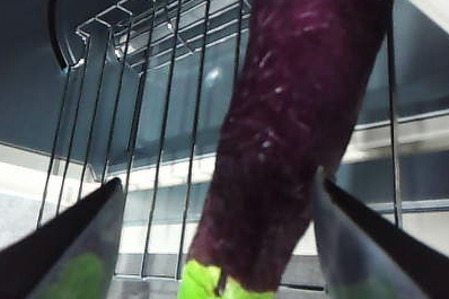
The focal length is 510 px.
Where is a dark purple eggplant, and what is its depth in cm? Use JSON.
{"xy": [304, 94], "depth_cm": 13.0}
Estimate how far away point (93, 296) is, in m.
0.107
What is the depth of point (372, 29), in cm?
13.4
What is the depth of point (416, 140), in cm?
18.4
